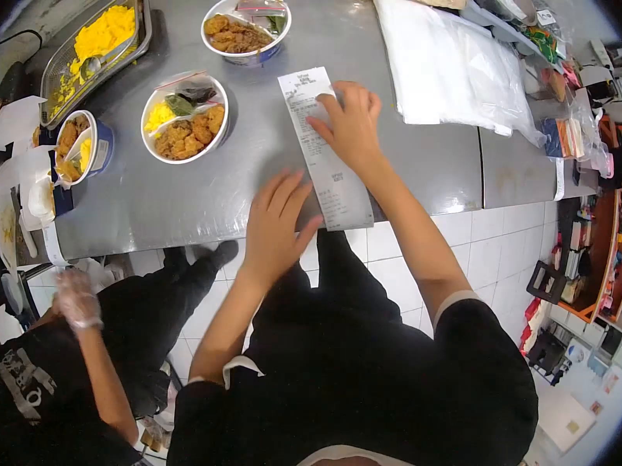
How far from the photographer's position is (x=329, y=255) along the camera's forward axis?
32.64 inches

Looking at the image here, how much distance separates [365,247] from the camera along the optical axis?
1319 millimetres

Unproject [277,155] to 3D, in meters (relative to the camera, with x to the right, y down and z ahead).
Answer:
(-0.051, -0.119, 0.352)

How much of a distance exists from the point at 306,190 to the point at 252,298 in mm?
158

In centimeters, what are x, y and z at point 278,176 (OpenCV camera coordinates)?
(-4.3, -7.5, 30.7)

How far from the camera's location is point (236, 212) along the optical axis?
0.36 m

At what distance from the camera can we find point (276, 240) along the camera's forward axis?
11.52 inches

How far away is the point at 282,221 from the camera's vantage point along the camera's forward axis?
293 millimetres

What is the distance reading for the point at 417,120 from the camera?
13.61 inches

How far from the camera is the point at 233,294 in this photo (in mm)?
302

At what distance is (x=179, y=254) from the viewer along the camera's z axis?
111.6 centimetres

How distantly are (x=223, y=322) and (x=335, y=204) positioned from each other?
239mm

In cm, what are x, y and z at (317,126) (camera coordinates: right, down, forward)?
(1.0, -16.0, 33.5)

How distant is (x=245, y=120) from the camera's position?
0.33m

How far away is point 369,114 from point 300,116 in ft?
0.34
